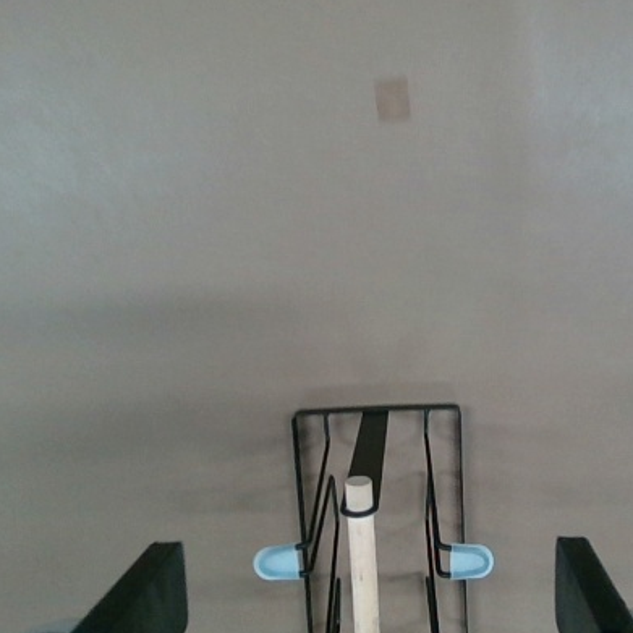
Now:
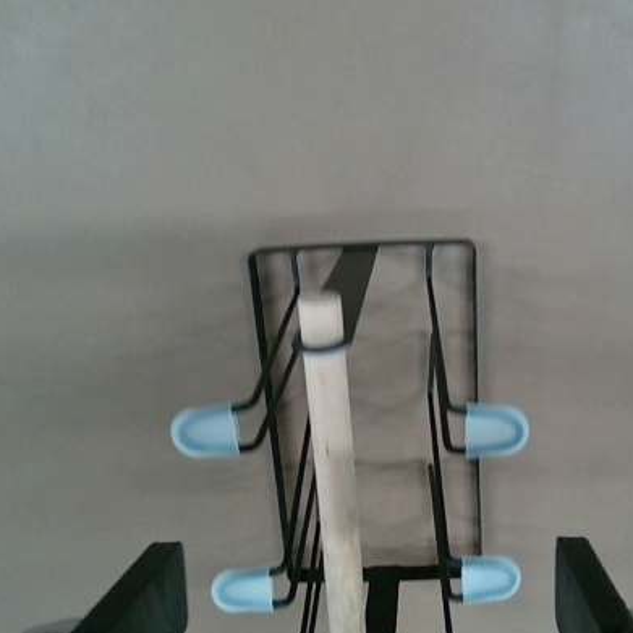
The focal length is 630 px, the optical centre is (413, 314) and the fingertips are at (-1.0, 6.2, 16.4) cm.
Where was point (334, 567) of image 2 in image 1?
out of view
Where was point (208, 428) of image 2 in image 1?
[279, 560]
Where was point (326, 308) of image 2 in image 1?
[362, 487]
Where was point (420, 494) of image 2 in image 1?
[418, 600]
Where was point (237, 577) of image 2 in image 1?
out of view
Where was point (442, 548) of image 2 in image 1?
out of view
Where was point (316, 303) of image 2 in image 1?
[355, 484]
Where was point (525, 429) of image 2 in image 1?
[491, 560]
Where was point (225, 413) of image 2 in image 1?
[291, 549]
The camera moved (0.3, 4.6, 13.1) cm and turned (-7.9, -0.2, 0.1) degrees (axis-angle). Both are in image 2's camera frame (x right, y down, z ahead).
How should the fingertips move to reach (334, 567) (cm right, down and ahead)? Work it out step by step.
Same point in image 1: out of view, so can't triangulate
Depth ≈ 22.2 cm
Right of the camera = (x − centre x) × depth ÷ focal length = (334 − 413) × 22.2 ÷ 630 = -2.8 cm
Down from the camera = (y − centre y) × depth ÷ focal length = (567 − 314) × 22.2 ÷ 630 = 8.9 cm
Offset = (right, down, depth) − fingertips = (-2.8, 8.9, 22.2) − (-1.0, 6.2, 16.4) = (-1.8, 2.7, 5.8) cm
If I closed now, would that point be between the fingertips? no
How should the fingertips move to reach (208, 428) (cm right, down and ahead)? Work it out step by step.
Same point in image 1: (279, 560)
Lens distortion: small
Without the rotation = (279, 560) rotated by (7.9, 0.2, -0.1) degrees = (287, 465)
Shift in x = 287 − 208 = 79 px
Pixels from centre = 287 − 413 = -126 px
Depth = (focal length × move right − pixels from centre × move ahead) ÷ shift = (630 × 0.3 − (-126) × 13.1) ÷ 79 = (189 − (-1650.6)) ÷ 79 = 1839.6 ÷ 79 = 23.3 cm
Right of the camera = (x − centre x) × depth ÷ focal length = (208 − 413) × 23.3 ÷ 630 = -7.6 cm
Down from the camera = (y − centre y) × depth ÷ focal length = (428 − 314) × 23.3 ÷ 630 = 4.2 cm
Offset = (right, down, depth) − fingertips = (-7.6, 4.2, 23.3) − (-1.0, 6.2, 16.4) = (-6.6, -2.0, 6.9) cm
If I closed now, would that point be between the fingertips? no
